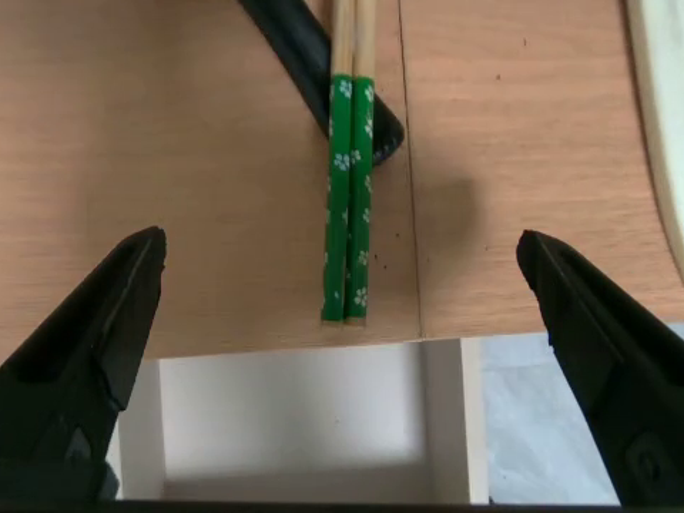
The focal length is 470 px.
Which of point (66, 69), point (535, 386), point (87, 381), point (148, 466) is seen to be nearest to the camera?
point (87, 381)

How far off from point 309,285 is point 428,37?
0.091 metres

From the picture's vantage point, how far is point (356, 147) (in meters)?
0.149

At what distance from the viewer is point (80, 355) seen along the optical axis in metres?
0.080

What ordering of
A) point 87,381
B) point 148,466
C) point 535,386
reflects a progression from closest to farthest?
1. point 87,381
2. point 148,466
3. point 535,386

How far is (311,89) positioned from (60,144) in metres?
0.084

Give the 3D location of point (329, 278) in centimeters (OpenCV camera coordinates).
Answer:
(-0.4, 0.7, 14.8)

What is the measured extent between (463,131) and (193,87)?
0.297 feet

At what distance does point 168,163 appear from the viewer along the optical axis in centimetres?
14.9

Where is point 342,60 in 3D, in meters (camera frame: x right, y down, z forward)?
(0.000, -0.064, 0.151)

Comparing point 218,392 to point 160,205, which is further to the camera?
point 218,392

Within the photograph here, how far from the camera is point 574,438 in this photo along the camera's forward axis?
3.058 ft

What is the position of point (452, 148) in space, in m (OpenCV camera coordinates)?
(0.036, -0.036, 0.156)

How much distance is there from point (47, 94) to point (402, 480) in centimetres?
54.2

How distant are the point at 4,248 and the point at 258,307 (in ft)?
0.276

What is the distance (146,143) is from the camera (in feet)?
0.485

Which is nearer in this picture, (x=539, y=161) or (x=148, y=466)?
(x=539, y=161)

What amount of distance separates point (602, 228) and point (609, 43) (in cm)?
6.4

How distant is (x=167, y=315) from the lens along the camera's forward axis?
0.147 m

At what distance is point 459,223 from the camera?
0.511ft

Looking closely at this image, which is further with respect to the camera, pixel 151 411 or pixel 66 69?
pixel 151 411

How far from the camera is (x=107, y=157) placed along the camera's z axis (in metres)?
0.146

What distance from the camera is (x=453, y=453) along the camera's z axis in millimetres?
457
